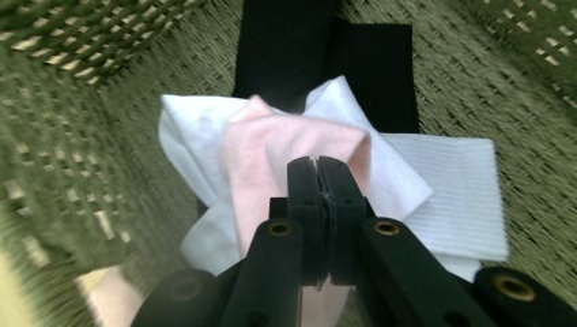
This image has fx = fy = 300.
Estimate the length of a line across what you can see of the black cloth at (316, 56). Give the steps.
True size: about 12.2 cm
Edges: (240, 40), (412, 77)
Size in pixels = sqrt((412 - 240)^2 + (77 - 40)^2) = 176 px
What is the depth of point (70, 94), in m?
0.19
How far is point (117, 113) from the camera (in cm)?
22.7
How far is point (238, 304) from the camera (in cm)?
5.1
